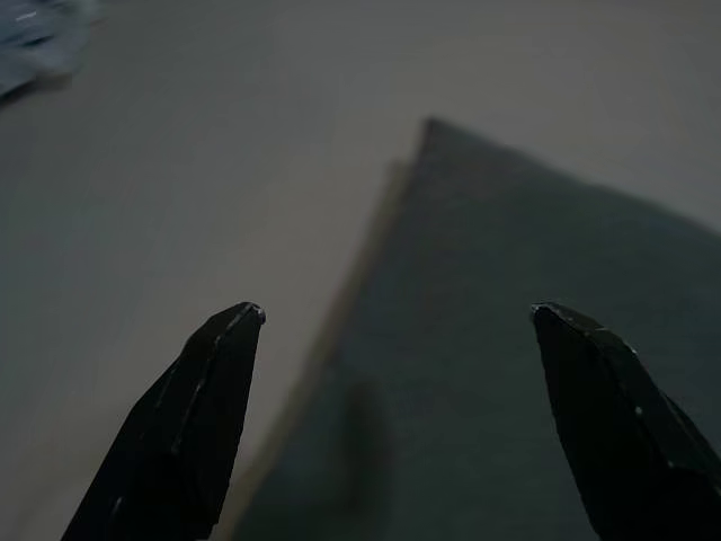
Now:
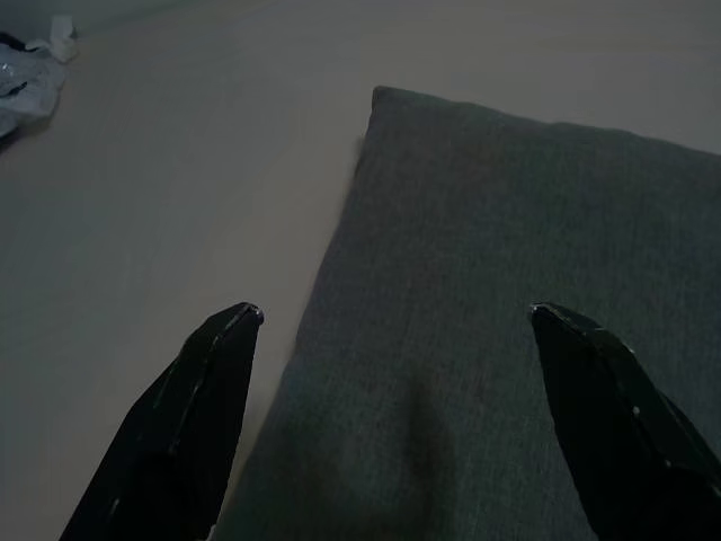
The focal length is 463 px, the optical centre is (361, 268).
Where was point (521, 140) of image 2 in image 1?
[563, 194]
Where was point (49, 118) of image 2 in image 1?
[70, 77]
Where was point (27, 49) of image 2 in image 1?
[52, 3]
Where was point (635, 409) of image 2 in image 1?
on the gripper
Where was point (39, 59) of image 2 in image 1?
[62, 15]
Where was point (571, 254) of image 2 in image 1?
[606, 313]
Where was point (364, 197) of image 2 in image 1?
[408, 222]
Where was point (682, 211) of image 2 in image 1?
[707, 289]
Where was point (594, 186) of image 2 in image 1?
[629, 251]
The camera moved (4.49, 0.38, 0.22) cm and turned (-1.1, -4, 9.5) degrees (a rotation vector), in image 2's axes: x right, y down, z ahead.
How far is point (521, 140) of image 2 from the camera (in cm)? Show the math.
In image 1: (563, 194)
Lens distortion: small
Corrected for the turn = (563, 194) rotated by (1.1, 4, -9.5) degrees = (587, 146)
Shift in x = 587 - 521 = 66 px
Pixels from centre = 587 - 361 = 226 px
Depth = (focal length × move right - pixels from centre × move ahead) / shift = (463 × 4.49 - 226 × 0.22) / 66 = (2078.87 - 49.72) / 66 = 2029.15 / 66 = 30.7 cm
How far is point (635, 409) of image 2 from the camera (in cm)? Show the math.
In image 1: it moves with the camera, so can't triangulate
Estimated depth ≈ 7.0 cm
